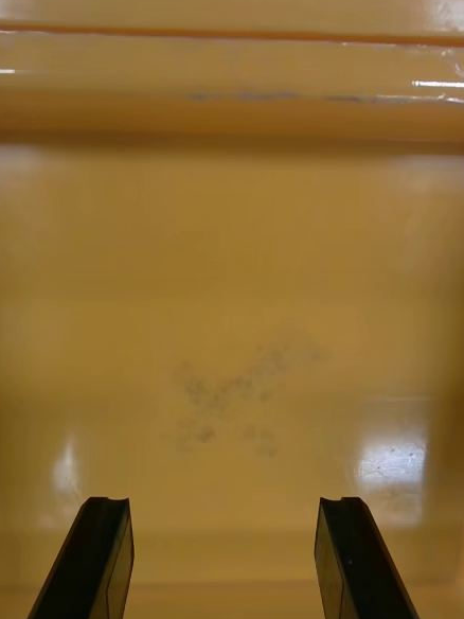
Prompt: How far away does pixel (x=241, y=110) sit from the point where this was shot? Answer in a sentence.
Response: From where the picture was taken, pixel (x=241, y=110) is about 5.6 in away.

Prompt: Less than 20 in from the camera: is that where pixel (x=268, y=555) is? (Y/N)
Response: Y

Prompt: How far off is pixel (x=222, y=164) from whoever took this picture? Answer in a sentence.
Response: From the lens, pixel (x=222, y=164) is about 7.6 in away.

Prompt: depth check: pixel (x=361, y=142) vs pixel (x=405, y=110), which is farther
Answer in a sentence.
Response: Comparing pixel (x=361, y=142) with pixel (x=405, y=110), the object at greater depth is pixel (x=361, y=142).

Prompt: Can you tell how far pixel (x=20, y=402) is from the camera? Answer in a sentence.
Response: Pixel (x=20, y=402) lies at roughly 8.7 in from the camera.

